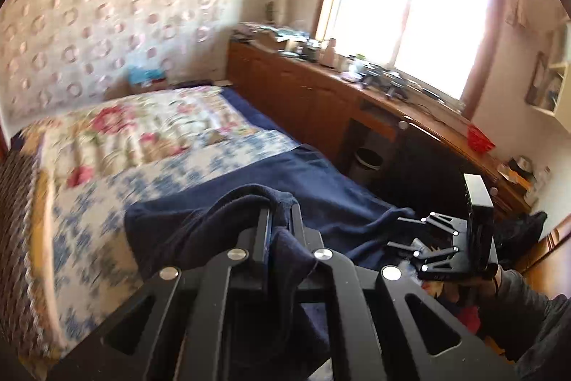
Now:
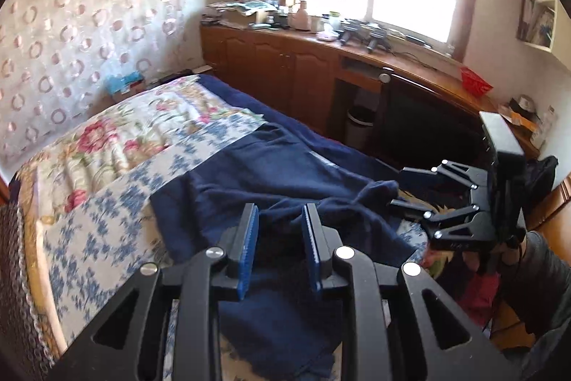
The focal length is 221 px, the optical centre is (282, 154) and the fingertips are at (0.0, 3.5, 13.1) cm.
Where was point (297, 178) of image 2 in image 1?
[328, 195]
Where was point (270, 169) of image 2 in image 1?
[306, 184]
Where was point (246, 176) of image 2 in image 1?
[283, 187]
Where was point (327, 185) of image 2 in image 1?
[353, 205]
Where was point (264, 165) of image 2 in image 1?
[301, 180]
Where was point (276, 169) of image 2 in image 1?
[311, 185]
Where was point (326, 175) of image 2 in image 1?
[352, 197]
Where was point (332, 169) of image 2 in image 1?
[359, 193]
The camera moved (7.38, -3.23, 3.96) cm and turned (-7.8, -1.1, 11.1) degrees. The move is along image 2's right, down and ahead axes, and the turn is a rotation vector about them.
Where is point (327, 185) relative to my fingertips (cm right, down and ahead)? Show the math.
Match in image 1: (353, 205)
Lens distortion: too large to triangulate
Depth ≈ 32.3 cm
Right of the camera ≈ 6.8 cm
Down from the camera ≈ 4.6 cm
Offset = (right, down, depth) - fingertips = (6.8, 4.6, 32.3) - (0.0, 3.5, 13.1) = (6.8, 1.1, 19.2) cm
Would closing now pinch that exact spot? no
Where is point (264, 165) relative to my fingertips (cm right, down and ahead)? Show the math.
Match in image 1: (301, 180)
Lens distortion: small
With the camera's turn undone = (301, 180) rotated by (7.8, 1.1, -11.1) degrees = (307, 145)
Parallax in x = 307 - 264 = 43 px
Pixels from centre = 307 - 282 = 25 px
Depth = (focal length × move right - pixels from centre × move ahead) / parallax = (221 × 7.38 - 25 × 3.96) / 43 = (1630.98 - 99) / 43 = 1531.98 / 43 = 35.6 cm
Right of the camera = (x - centre x) × depth / focal length = (264 - 282) × 35.6 / 221 = -2.9 cm
Down from the camera = (y - centre y) × depth / focal length = (165 - 154) × 35.6 / 221 = 1.8 cm
Offset = (right, down, depth) - fingertips = (-2.9, 1.8, 35.6) - (0.0, 3.5, 13.1) = (-2.9, -1.7, 22.5) cm
Would closing now pinch that exact spot? no
